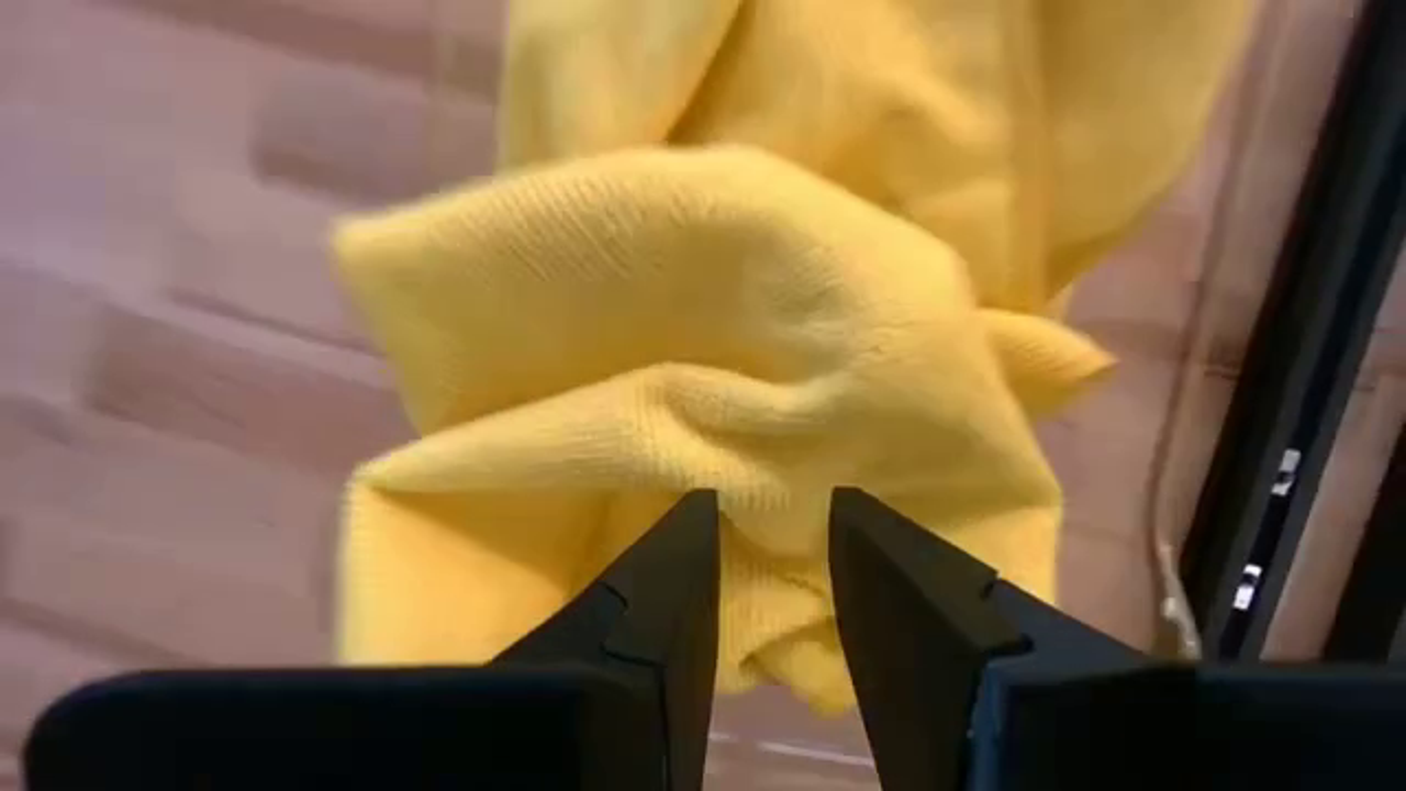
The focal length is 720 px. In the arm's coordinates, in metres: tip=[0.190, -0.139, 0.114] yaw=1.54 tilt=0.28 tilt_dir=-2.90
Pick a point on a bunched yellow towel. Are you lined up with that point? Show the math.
Bunched yellow towel: pixel (704, 350)
Spot straight below the gripper: (783, 494)
Error right in the picture: about -0.015 m
Error up in the picture: about 0.025 m
Picture right, in the arm's axes = (cos(yaw), sin(yaw)) = (cos(1.54), sin(1.54)) = (0.031, 1.000)
Picture up, in the arm's axes = (-sin(yaw), cos(yaw)) = (-1.000, 0.031)
Move = error right * picture right + error up * picture up = -0.015 * (0.031, 1.000) + 0.025 * (-1.000, 0.031) = (-0.025, -0.014) m
Target = tip + move = (0.190, -0.139) + (-0.025, -0.014) = (0.165, -0.153) m
Distance to move = sqrt((-0.025)^2 + (-0.014)^2) = 0.029 m
Lined up (within 0.02 m)? 0.029 >= 0.02, so no
